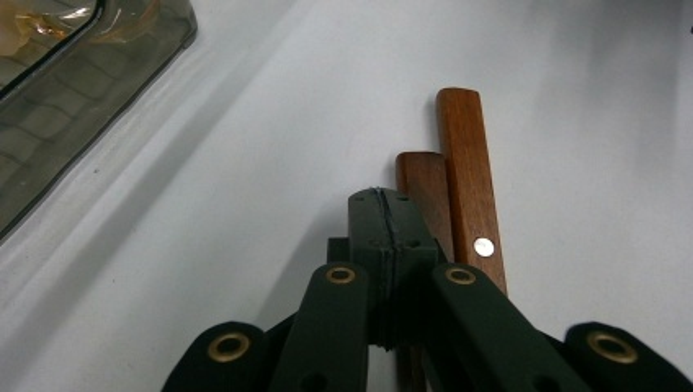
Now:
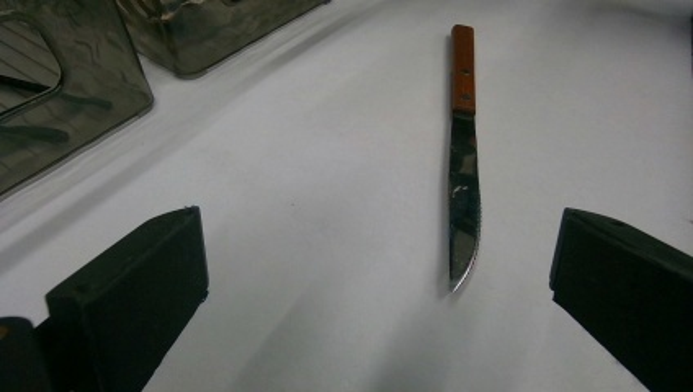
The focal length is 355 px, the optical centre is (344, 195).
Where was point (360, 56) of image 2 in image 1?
[262, 207]
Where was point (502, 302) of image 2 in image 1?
out of view
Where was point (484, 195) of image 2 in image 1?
out of view
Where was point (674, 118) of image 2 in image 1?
out of view
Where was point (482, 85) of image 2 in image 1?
[510, 240]
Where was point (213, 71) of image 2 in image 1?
out of view
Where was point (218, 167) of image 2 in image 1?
out of view
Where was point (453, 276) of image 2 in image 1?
out of view
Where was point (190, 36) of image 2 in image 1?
out of view
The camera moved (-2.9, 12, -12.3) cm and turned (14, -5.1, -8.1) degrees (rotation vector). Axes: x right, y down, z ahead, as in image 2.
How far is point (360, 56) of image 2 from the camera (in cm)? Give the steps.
In image 1: (262, 207)
Lens distortion: small
Corrected for the turn = (262, 207) rotated by (-14, 5.1, 8.1) degrees = (285, 285)
Parallax in y = 285 - 56 = 229 px
Pixels from centre = 285 - 195 = 90 px
Depth = (focal length * move down - pixels from centre * move ahead) / parallax = (355 * 12 - 90 * (-12.3)) / 229 = (4260 - (-1107)) / 229 = 5367 / 229 = 23.4 cm
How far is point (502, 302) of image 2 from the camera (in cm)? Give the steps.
In image 1: out of view, so can't triangulate
Depth ≈ 13.5 cm
